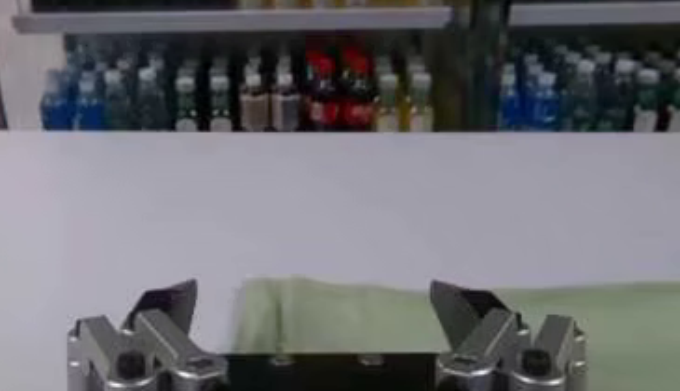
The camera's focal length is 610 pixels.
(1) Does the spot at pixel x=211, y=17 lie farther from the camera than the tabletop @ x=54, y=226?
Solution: yes
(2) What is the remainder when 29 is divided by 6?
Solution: It's 5
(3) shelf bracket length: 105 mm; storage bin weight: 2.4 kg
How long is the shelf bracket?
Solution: The shelf bracket is 105 mm long.
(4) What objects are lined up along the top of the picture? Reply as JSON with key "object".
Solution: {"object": "bottles"}
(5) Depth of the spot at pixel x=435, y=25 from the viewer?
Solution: 124.0 centimeters
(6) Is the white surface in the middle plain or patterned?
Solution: Plain, no pattern
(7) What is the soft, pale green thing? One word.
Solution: Cloth
